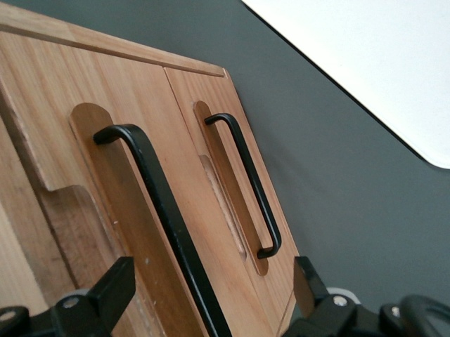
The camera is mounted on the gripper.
**From the jaws, how far left or right is the thin black bar handle near column 158, row 203?**
Left: 30 millimetres.

**How far are you from the bottom drawer near column 218, row 175? Measure from the fingertips.**
About 143 millimetres.

**Teleop check: in the wrist view, should I jog up or down to line up with the thin black bar handle near column 158, row 203, and how far?**
Up: 33 millimetres.

